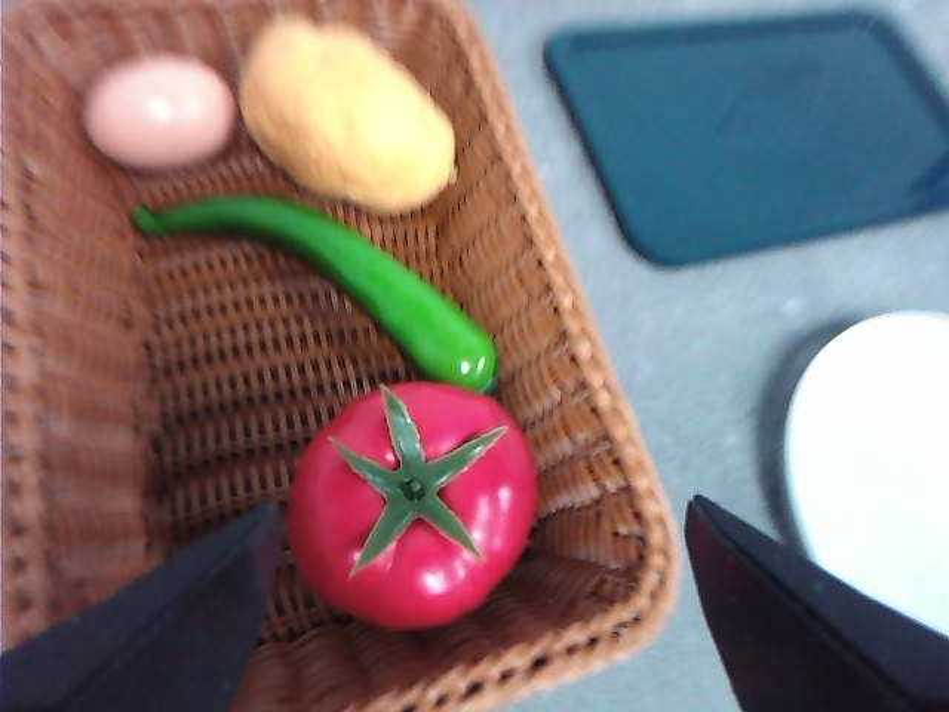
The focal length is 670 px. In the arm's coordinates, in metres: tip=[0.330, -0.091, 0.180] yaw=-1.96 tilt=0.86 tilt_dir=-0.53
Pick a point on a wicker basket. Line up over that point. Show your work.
Wicker basket: pixel (586, 373)
Spot straight below the gripper: (445, 592)
Offset right in the image ≈ 0.050 m
Offset up in the image ≈ 0.078 m
Image right, in the arm's axes = (cos(yaw), sin(yaw)) = (cos(-1.96), sin(-1.96)) = (-0.379, -0.925)
Image up, in the arm's axes = (-sin(yaw), cos(yaw)) = (0.925, -0.379)
Move = offset right × image right + offset up × image up = 0.050 × (-0.379, -0.925) + 0.078 × (0.925, -0.379) = (0.053, -0.076) m
Goal = tip + move = (0.330, -0.091) + (0.053, -0.076) = (0.383, -0.167) m
Length of the move = √(0.053² + (-0.076)²) = 0.093 m
Lined up already (within 0.02 m)? 0.093 ≥ 0.02, so no
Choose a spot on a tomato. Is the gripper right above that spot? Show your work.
Tomato: pixel (415, 506)
Spot straight below the gripper: (445, 592)
Offset right in the image ≈ -0.010 m
Offset up in the image ≈ 0.023 m
Image right, in the arm's axes = (cos(yaw), sin(yaw)) = (cos(-1.96), sin(-1.96)) = (-0.379, -0.925)
Image up, in the arm's axes = (-sin(yaw), cos(yaw)) = (0.925, -0.379)
Move = offset right × image right + offset up × image up = -0.010 × (-0.379, -0.925) + 0.023 × (0.925, -0.379) = (0.025, 0.001) m
Goal = tip + move = (0.330, -0.091) + (0.025, 0.001) = (0.355, -0.090) m
Length of the move = √(0.025² + 0.001²) = 0.025 m
Lined up (within 0.02 m)? 0.025 ≥ 0.02, so no
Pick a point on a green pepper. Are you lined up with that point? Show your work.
Green pepper: pixel (335, 267)
Spot straight below the gripper: (445, 592)
Offset right in the image ≈ -0.045 m
Offset up in the image ≈ 0.128 m
Image right, in the arm's axes = (cos(yaw), sin(yaw)) = (cos(-1.96), sin(-1.96)) = (-0.379, -0.925)
Image up, in the arm's axes = (-sin(yaw), cos(yaw)) = (0.925, -0.379)
Move = offset right × image right + offset up × image up = -0.045 × (-0.379, -0.925) + 0.128 × (0.925, -0.379) = (0.135, -0.007) m
Goal = tip + move = (0.330, -0.091) + (0.135, -0.007) = (0.465, -0.098) m
Length of the move = √(0.135² + (-0.007)²) = 0.135 m
Lined up (within 0.02 m)? 0.135 ≥ 0.02, so no
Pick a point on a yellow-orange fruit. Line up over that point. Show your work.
Yellow-orange fruit: pixel (347, 113)
Spot straight below the gripper: (445, 592)
Offset right in the image ≈ -0.044 m
Offset up in the image ≈ 0.178 m
Image right, in the arm's axes = (cos(yaw), sin(yaw)) = (cos(-1.96), sin(-1.96)) = (-0.379, -0.925)
Image up, in the arm's axes = (-sin(yaw), cos(yaw)) = (0.925, -0.379)
Move = offset right × image right + offset up × image up = -0.044 × (-0.379, -0.925) + 0.178 × (0.925, -0.379) = (0.181, -0.027) m
Goal = tip + move = (0.330, -0.091) + (0.181, -0.027) = (0.511, -0.118) m
Length of the move = √(0.181² + (-0.027)²) = 0.183 m
Lined up already (within 0.02 m)? 0.183 ≥ 0.02, so no
